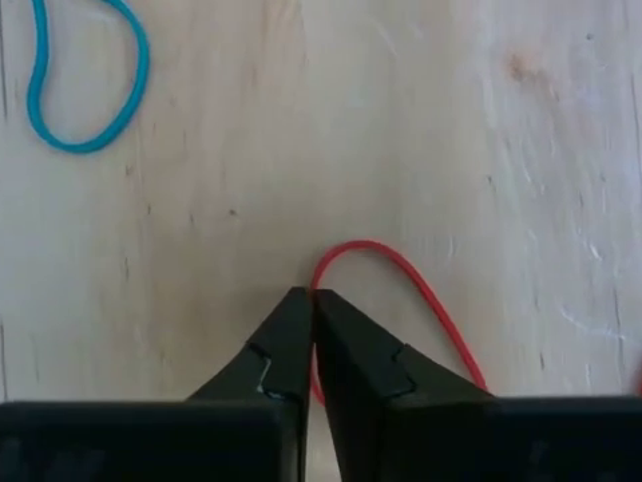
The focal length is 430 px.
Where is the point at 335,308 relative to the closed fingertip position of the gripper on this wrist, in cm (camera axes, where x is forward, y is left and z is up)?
(-2.0, -0.3, 0.4)

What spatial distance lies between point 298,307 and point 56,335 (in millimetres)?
48

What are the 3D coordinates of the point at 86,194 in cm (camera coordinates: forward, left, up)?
(8.1, 4.6, 0.9)

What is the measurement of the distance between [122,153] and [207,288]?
0.102ft

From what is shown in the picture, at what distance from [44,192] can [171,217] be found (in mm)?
26

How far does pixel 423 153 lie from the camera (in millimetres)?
87

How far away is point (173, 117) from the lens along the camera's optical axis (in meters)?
0.082

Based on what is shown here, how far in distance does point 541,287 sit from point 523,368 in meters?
0.016

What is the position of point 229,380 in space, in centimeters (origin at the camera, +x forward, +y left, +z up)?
(6.1, 1.3, -2.0)

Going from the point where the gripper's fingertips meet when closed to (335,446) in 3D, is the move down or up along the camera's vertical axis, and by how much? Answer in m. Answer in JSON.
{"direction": "down", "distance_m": 0.026}

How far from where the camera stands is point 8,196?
80 millimetres

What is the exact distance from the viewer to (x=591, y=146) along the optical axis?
9.0cm

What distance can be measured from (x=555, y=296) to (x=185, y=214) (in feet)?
0.238

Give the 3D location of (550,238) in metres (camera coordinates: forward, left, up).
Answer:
(0.087, -0.043, 0.000)

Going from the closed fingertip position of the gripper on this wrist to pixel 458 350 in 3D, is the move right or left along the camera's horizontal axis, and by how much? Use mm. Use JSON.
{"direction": "right", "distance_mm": 26}

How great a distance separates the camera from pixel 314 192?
85mm

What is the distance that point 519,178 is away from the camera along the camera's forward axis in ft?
0.288

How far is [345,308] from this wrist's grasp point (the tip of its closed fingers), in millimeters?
21

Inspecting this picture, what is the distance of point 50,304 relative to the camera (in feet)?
0.265

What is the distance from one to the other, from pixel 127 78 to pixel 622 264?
0.101 metres

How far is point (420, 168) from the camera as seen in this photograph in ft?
0.285

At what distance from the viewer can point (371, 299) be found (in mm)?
89
